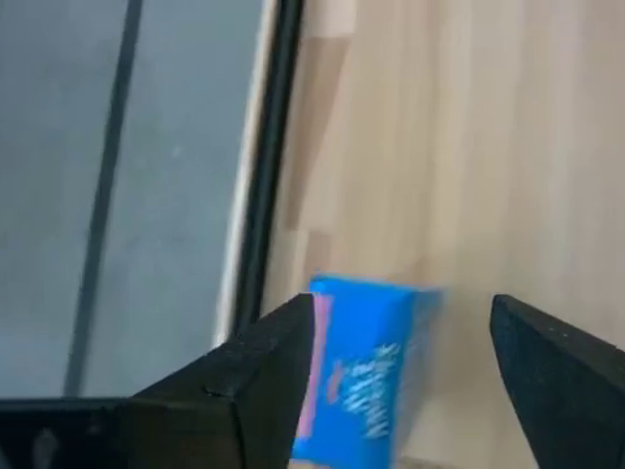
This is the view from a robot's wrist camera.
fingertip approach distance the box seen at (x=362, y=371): 0.03 m
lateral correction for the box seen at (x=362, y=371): Left
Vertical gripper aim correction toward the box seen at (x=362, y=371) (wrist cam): Down
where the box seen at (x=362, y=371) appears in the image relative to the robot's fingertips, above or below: Below
